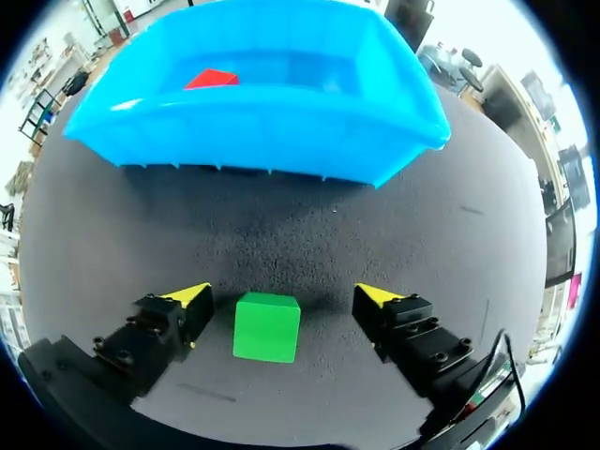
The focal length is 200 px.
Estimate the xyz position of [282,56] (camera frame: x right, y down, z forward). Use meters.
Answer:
(-0.007, -0.167, 0.154)

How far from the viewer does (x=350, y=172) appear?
113mm

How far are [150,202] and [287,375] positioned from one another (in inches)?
6.02

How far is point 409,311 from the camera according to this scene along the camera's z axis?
6.6 centimetres

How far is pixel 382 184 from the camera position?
0.418 ft

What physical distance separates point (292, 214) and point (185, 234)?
0.07 meters

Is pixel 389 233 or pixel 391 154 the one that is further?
pixel 389 233

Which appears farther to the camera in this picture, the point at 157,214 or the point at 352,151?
the point at 157,214

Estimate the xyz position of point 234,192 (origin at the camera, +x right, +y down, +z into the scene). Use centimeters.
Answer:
(-3.5, -1.7, 12.4)

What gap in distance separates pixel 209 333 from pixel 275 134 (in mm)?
121

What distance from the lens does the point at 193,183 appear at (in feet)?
0.41

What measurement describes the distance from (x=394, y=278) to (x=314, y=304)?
2.18 inches

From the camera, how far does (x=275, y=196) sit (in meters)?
0.12

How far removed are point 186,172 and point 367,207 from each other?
12.9cm

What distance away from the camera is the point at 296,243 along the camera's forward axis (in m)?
0.12

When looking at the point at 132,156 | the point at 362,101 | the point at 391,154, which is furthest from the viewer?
the point at 132,156

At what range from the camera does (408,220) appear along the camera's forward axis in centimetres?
12.3

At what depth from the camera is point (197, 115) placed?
2.74 inches

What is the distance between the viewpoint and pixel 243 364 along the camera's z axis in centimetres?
9.9

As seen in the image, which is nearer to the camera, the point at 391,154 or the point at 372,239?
the point at 391,154

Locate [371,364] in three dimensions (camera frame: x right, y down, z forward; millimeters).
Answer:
(56, 100, 100)

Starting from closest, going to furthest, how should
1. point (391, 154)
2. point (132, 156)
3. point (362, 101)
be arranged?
point (362, 101) < point (391, 154) < point (132, 156)

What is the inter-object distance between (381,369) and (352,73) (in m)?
0.26
